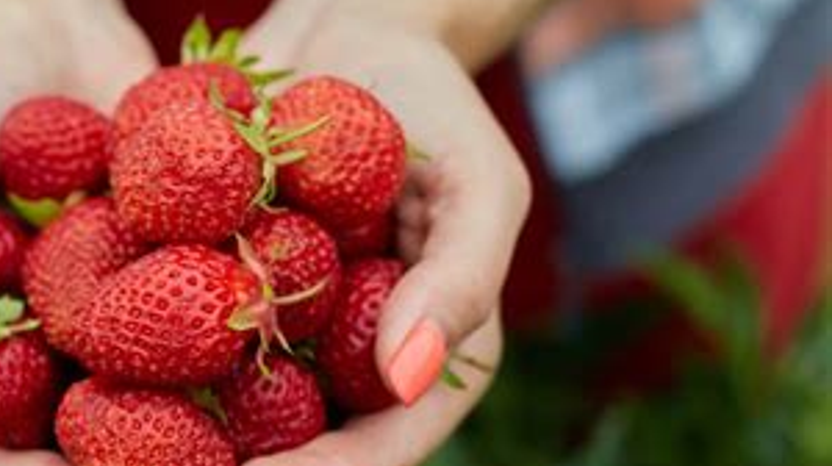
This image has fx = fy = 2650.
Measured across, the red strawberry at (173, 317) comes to 3 cm.
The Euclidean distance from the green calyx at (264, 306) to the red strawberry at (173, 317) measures 2 cm.
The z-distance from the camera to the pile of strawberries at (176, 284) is 57 cm.
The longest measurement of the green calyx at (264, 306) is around 3 cm.
